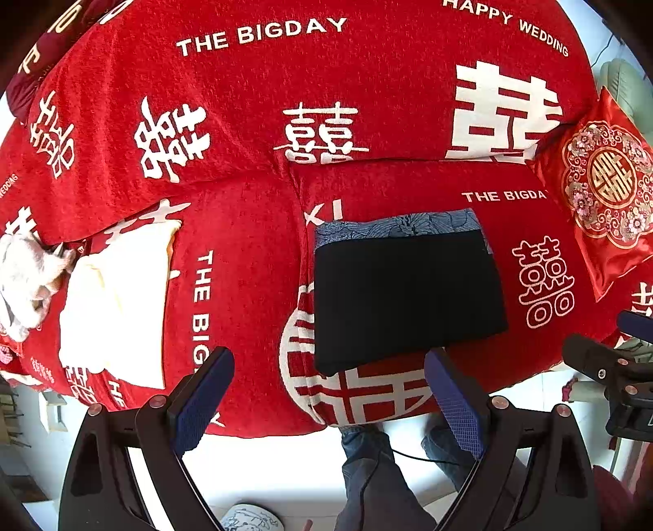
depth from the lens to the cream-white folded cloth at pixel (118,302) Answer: 41.7 cm
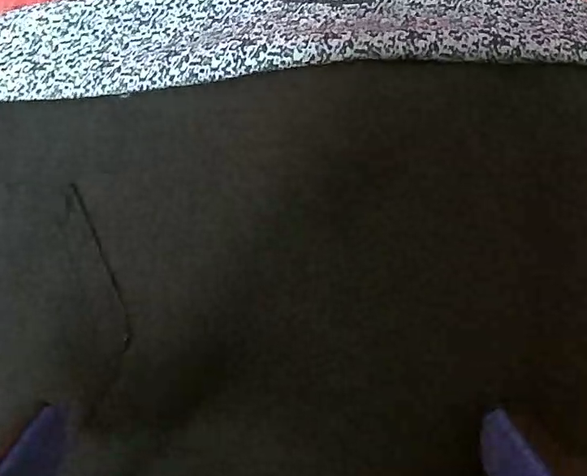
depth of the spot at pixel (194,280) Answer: 11.9 cm
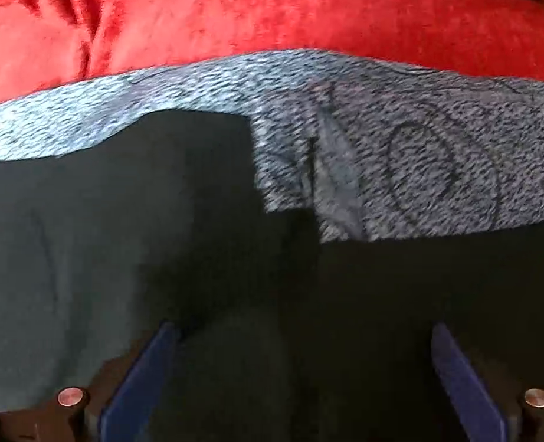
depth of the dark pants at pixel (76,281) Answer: 15.2 cm
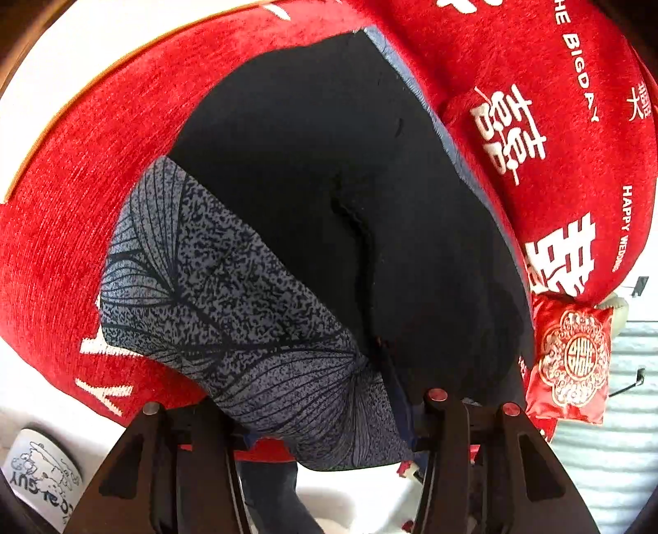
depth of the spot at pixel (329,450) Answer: 9.0 cm
